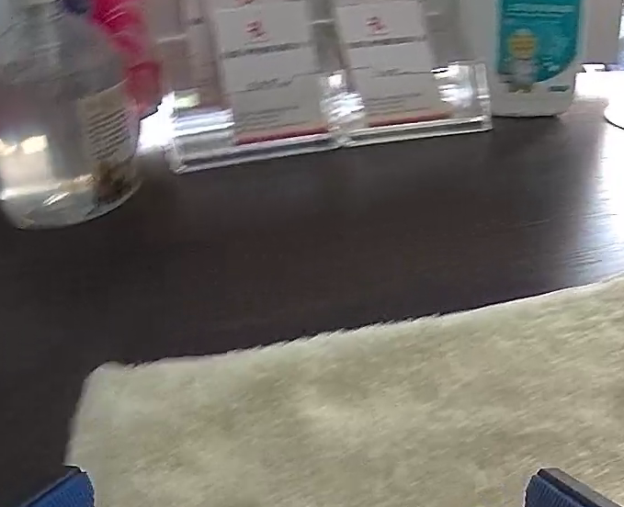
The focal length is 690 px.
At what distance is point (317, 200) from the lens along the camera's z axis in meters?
0.358

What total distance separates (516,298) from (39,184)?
9.35 inches

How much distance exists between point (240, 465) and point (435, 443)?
61mm

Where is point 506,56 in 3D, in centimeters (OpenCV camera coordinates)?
(13.2, -13.5, 44.1)

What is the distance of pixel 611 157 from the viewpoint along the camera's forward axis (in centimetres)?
40.8

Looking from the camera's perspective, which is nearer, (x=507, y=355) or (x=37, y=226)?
(x=507, y=355)

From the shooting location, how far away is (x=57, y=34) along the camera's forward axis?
32.0cm

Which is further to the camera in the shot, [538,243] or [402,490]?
[538,243]

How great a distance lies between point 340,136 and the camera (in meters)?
0.419

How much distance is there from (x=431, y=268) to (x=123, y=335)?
0.446ft

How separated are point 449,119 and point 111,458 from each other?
1.043 ft

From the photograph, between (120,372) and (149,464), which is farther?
(120,372)

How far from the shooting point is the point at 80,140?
327 millimetres

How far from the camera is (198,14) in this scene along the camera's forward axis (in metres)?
0.413

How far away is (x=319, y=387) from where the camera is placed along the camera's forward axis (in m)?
0.231

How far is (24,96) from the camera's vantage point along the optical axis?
0.311 m

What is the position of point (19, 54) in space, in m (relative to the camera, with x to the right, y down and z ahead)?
(-0.146, -0.102, 0.313)
